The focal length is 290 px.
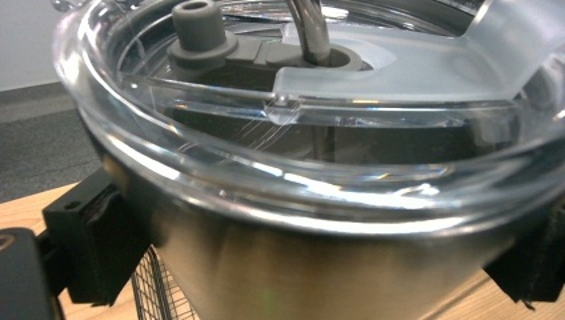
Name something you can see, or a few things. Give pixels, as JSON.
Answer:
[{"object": "steel tumbler", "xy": [280, 266]}]

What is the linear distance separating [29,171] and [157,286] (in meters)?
1.201

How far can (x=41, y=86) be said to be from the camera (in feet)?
4.574

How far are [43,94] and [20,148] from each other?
0.376m

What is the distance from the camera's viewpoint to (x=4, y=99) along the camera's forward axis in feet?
4.452

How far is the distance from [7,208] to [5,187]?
101.2 centimetres

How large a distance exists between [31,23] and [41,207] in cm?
138.2

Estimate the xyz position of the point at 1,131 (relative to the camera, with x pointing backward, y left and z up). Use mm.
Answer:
(-1237, 1207, 125)

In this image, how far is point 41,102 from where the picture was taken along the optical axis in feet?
4.556

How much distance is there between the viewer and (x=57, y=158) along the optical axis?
115.8cm

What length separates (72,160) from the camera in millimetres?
1152

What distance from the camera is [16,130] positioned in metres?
1.251

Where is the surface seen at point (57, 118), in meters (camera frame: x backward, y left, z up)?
(-1.320, 1.034, 0.195)

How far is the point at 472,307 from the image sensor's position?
0.275 meters

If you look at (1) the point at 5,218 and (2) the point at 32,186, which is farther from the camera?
(2) the point at 32,186

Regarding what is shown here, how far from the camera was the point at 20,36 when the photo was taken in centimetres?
125.2

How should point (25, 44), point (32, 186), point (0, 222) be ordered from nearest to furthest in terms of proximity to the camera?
point (0, 222), point (32, 186), point (25, 44)
